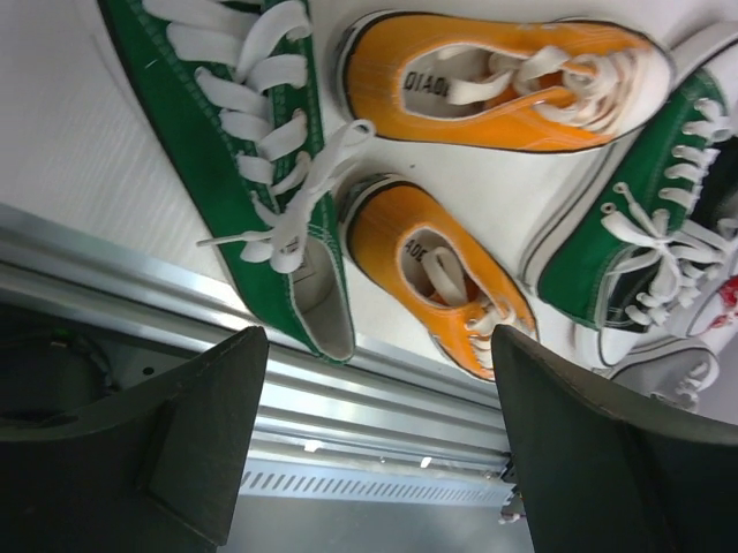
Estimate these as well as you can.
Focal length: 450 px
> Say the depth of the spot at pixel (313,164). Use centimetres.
Around 18.2 cm.
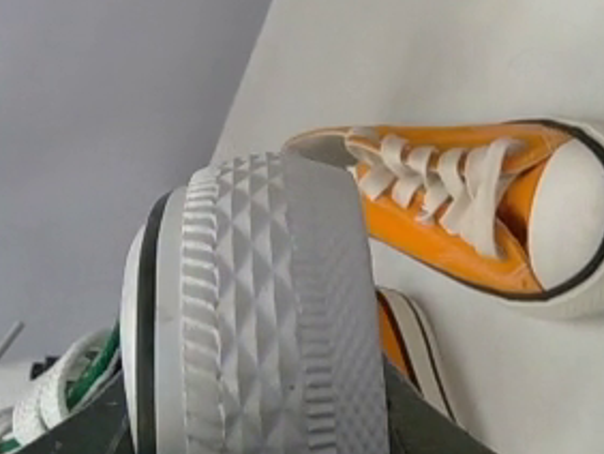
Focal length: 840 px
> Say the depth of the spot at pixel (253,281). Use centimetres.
Around 9.1 cm.
